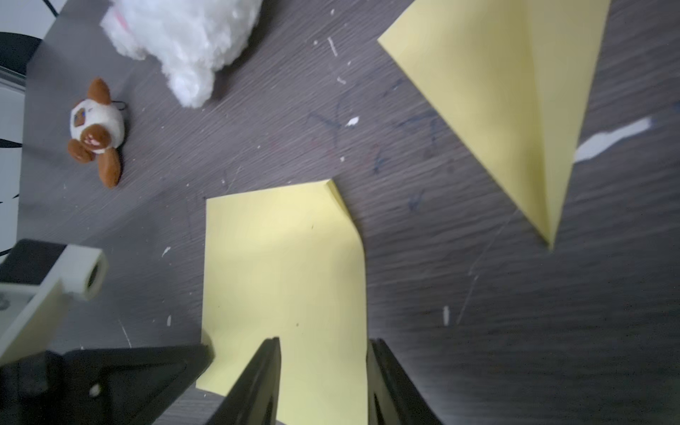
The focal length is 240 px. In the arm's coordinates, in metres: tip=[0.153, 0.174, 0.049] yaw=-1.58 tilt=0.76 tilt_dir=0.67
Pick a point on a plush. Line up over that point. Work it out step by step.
Plush: pixel (97, 126)
Spot straight below the gripper: (370, 319)
Offset right in the image: about -0.302 m
Offset up in the image: about 0.155 m
Image right, in the arm's axes = (cos(yaw), sin(yaw)) = (cos(-1.58), sin(-1.58)) = (-0.009, -1.000)
Image up, in the arm's axes = (-sin(yaw), cos(yaw)) = (1.000, -0.009)
Move = offset right * image right + offset up * image up = -0.302 * (-0.009, -1.000) + 0.155 * (1.000, -0.009) = (0.158, 0.301) m
New position = tip + move = (0.153, 0.174) + (0.158, 0.301) = (0.311, 0.475) m
Length of the move = sqrt(0.158^2 + 0.301^2) = 0.340 m
Lined up before moving (within 0.02 m)? 0.340 >= 0.02, so no
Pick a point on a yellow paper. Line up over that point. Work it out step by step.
Yellow paper: pixel (284, 281)
Spot straight below the gripper: (370, 319)
Offset right in the image: about -0.061 m
Offset up in the image: about 0.014 m
Image right, in the arm's axes = (cos(yaw), sin(yaw)) = (cos(-1.58), sin(-1.58)) = (-0.009, -1.000)
Image up, in the arm's axes = (-sin(yaw), cos(yaw)) = (1.000, -0.009)
Move = offset right * image right + offset up * image up = -0.061 * (-0.009, -1.000) + 0.014 * (1.000, -0.009) = (0.015, 0.061) m
New position = tip + move = (0.153, 0.174) + (0.015, 0.061) = (0.168, 0.235) m
Length of the move = sqrt(0.015^2 + 0.061^2) = 0.063 m
Lined up before moving (within 0.02 m)? 0.063 >= 0.02, so no
